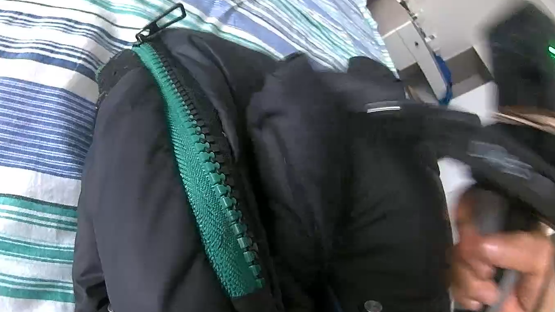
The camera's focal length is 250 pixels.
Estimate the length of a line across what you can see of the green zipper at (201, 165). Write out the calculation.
Real span ~ 1.2 cm
Edges: (180, 174), (217, 159)
Apparent span = sqrt((217 - 180)**2 + (174 - 159)**2) = 40 px
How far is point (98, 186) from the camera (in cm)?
7.4
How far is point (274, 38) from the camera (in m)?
0.272
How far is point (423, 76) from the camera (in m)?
1.541
